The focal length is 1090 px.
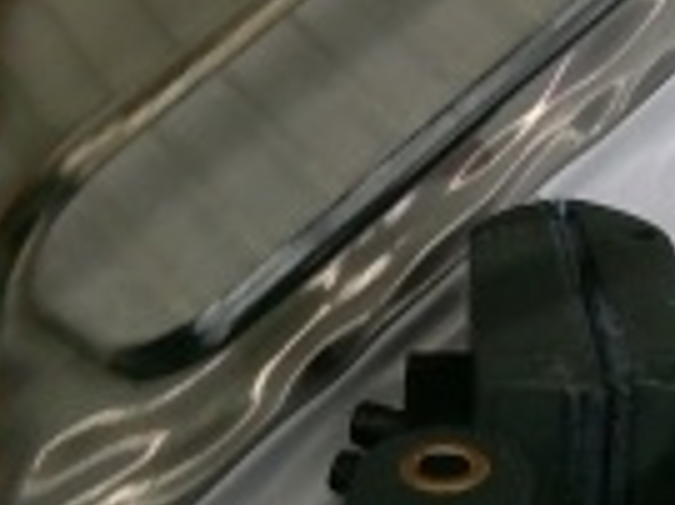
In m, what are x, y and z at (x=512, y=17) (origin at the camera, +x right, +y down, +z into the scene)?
(0.021, -0.028, 0.125)

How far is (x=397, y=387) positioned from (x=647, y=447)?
0.043 m

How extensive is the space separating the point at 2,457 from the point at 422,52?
6.9 cm

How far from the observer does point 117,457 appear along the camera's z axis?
0.090 m

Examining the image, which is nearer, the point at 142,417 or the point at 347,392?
the point at 142,417

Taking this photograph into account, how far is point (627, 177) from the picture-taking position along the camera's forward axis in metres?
0.117

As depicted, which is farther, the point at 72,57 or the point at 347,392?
the point at 347,392

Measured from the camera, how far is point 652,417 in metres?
0.073

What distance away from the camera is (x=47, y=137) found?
0.056 m

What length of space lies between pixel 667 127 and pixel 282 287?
5.6 centimetres

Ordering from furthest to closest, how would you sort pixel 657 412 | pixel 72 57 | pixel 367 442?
pixel 367 442, pixel 657 412, pixel 72 57

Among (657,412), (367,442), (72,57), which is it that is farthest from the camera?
(367,442)

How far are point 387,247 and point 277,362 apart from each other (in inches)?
0.82

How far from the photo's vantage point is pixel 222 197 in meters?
0.123

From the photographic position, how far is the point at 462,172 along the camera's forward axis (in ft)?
0.311

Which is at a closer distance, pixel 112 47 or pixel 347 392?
pixel 112 47

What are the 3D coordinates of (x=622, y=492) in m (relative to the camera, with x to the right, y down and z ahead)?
(0.020, 0.017, 0.074)

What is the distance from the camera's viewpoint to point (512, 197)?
0.103 metres

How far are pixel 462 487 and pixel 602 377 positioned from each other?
14 mm

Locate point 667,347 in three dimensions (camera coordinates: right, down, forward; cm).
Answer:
(2.4, 0.7, 7.7)

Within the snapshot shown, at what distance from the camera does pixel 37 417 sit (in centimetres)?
7.7

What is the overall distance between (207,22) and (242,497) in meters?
0.066

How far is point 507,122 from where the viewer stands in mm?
92
